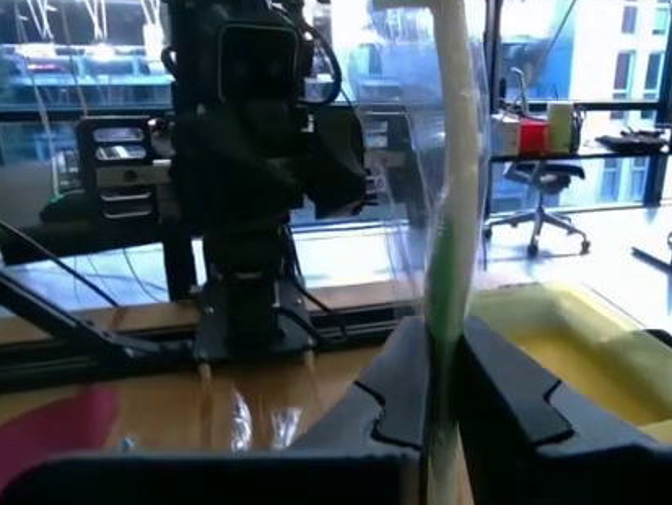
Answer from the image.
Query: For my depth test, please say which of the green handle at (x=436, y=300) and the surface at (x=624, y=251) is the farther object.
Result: I'd go with the surface at (x=624, y=251).
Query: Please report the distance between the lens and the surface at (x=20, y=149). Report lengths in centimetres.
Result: About 321.4 cm from the camera.
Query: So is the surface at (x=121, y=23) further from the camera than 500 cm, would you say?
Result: no
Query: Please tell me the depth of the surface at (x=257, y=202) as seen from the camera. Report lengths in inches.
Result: Its depth is about 10.2 in.
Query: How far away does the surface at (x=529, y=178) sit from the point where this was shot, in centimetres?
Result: Approximately 342.1 cm.
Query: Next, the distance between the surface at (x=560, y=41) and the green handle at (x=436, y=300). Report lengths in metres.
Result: Straight line: 4.084 m.
